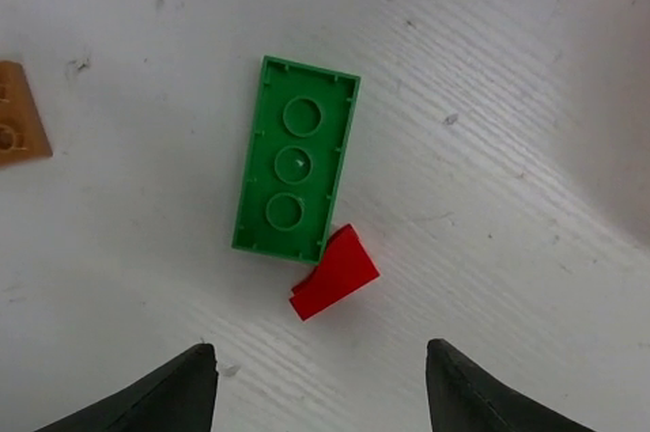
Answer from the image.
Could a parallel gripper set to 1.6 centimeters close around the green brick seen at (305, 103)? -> no
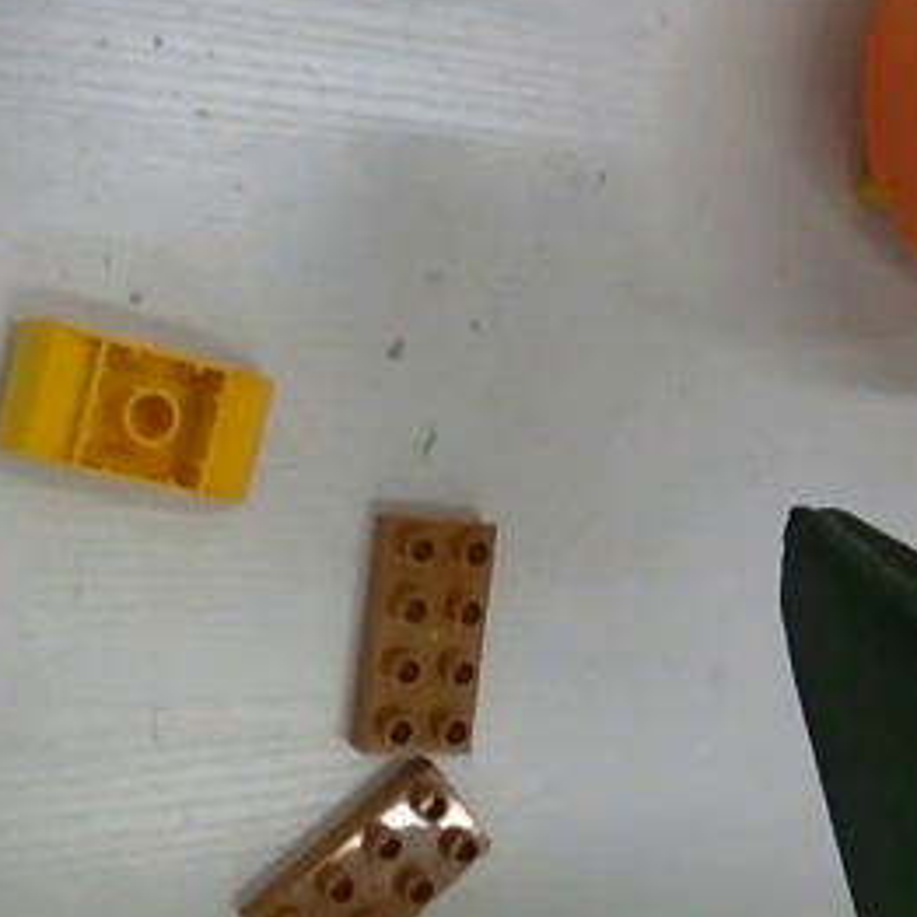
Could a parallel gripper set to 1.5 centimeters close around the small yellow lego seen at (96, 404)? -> no
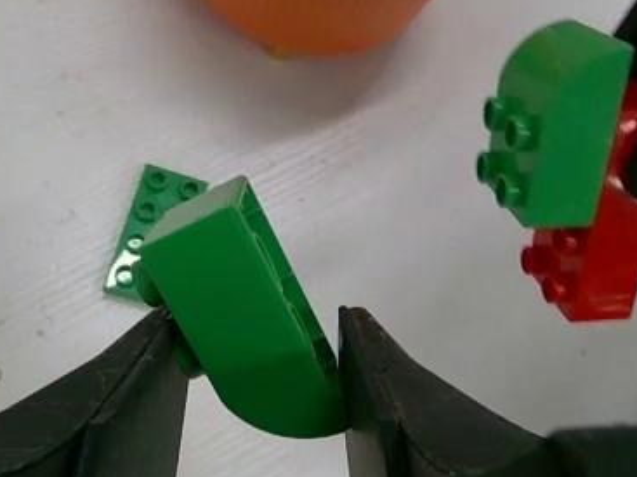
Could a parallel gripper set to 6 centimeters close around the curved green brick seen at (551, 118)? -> yes
